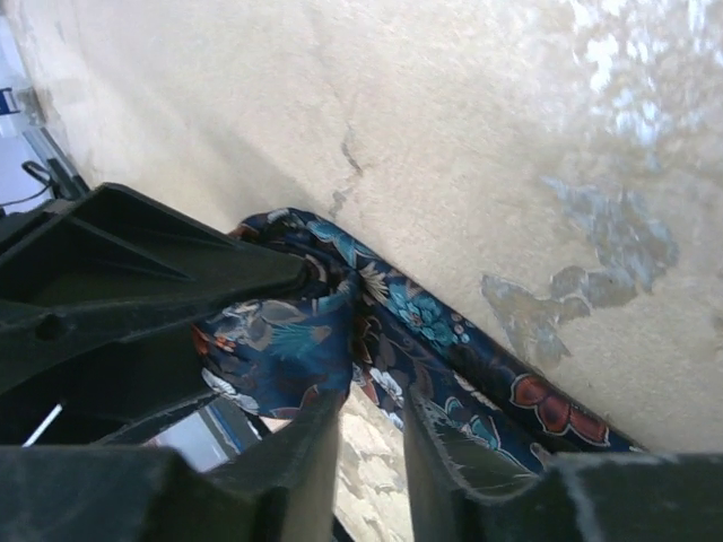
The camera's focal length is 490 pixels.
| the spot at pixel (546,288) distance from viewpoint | 12.4 centimetres |
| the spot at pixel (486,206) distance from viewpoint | 12.9 centimetres |
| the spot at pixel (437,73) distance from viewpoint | 12.4 centimetres |
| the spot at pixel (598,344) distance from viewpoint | 11.8 centimetres |
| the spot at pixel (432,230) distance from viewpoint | 14.8 centimetres |
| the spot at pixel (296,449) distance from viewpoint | 9.0 centimetres |
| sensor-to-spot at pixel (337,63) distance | 15.2 centimetres |
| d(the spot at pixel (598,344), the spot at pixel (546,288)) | 1.8 centimetres |
